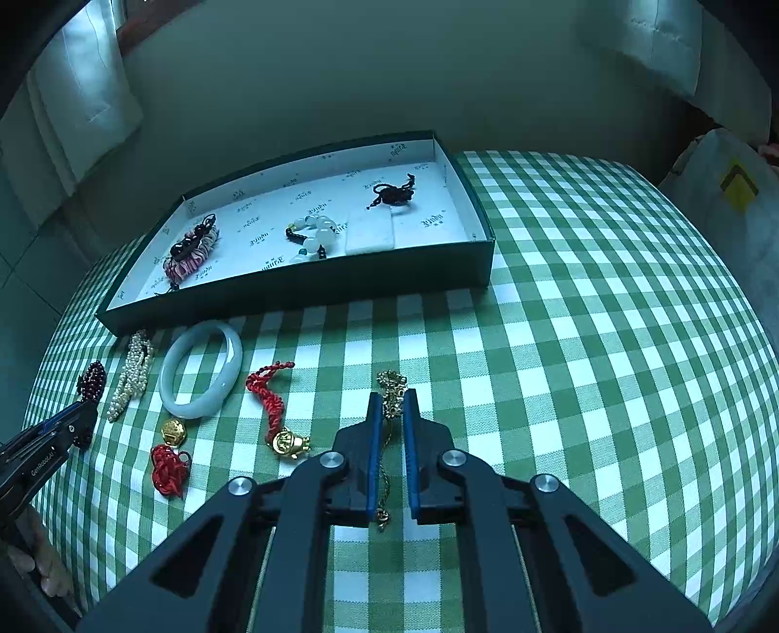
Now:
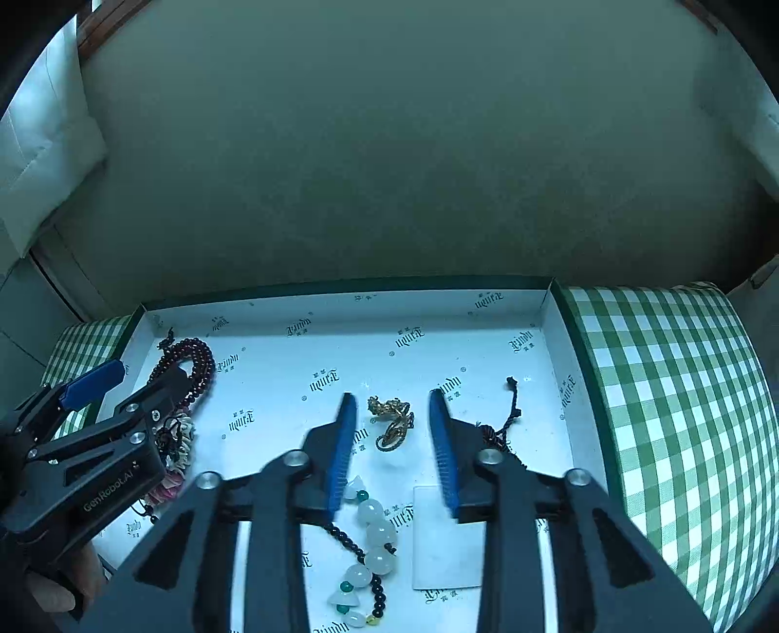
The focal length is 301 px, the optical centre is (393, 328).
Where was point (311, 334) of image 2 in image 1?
[299, 183]
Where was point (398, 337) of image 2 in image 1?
[347, 175]
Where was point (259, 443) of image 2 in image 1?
[261, 226]
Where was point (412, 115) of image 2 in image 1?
[359, 79]
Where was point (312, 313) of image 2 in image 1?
[298, 174]
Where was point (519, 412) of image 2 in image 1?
[414, 183]
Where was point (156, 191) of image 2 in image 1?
[181, 149]
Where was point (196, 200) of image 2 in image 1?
[212, 153]
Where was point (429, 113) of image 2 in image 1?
[369, 76]
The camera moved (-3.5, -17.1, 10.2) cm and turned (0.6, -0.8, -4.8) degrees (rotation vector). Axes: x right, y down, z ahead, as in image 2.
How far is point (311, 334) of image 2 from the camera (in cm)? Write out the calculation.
In image 1: (299, 183)
Lens distortion: too large to triangulate
Depth by eye ≈ 19.9 cm
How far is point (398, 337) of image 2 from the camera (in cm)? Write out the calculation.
In image 1: (347, 175)
Lens distortion: too large to triangulate
Depth by eye ≈ 19.1 cm
